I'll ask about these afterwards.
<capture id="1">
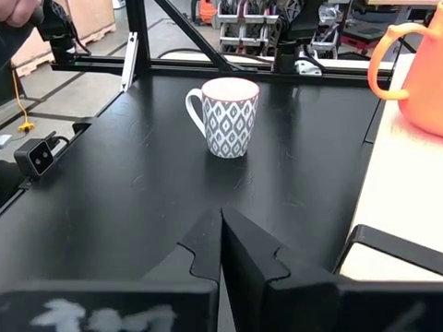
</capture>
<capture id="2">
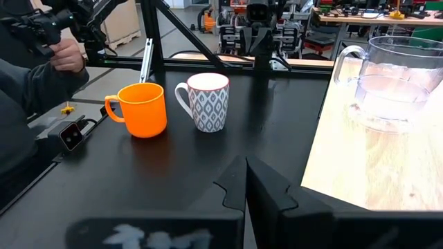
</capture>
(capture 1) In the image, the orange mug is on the right.
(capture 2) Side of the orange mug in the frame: left.
